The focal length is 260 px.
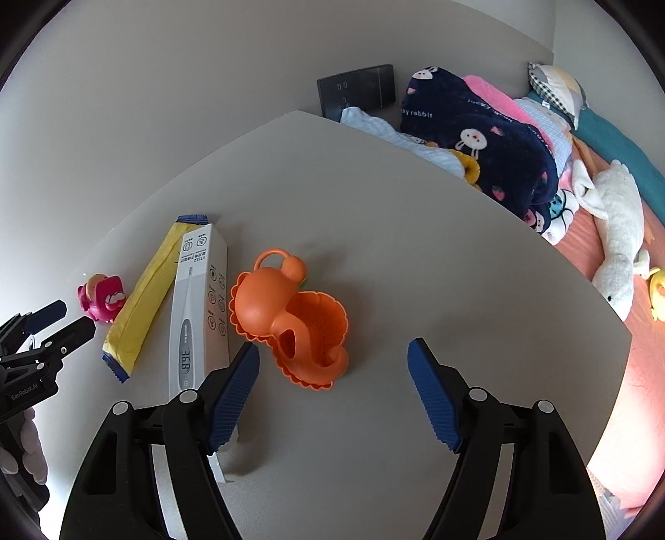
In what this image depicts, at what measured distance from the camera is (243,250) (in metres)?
0.185

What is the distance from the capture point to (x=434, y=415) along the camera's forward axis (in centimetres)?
7.7

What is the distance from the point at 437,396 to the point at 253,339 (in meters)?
0.099

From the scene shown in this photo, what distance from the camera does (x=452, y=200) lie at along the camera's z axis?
187 millimetres

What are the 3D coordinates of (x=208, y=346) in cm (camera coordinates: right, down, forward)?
(-6.7, 3.6, 12.3)

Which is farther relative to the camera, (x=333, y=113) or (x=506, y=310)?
(x=333, y=113)

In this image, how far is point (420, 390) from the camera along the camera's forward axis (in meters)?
0.093

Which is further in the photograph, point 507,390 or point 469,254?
point 469,254

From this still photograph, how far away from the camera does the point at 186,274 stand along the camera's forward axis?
0.147m

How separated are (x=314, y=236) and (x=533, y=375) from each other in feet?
0.581

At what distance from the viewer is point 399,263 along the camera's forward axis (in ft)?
0.532

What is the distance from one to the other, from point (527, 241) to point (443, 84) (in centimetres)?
33.4

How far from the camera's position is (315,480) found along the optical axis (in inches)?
4.01

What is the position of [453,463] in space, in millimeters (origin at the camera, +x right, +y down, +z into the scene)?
(64, 97, 97)

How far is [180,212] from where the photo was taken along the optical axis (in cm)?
22.8

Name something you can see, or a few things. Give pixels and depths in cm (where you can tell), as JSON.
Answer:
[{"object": "orange toy", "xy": [291, 320], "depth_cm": 12.3}, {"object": "bed", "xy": [648, 365]}]

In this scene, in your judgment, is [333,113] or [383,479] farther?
[333,113]

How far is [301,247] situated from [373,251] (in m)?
0.050
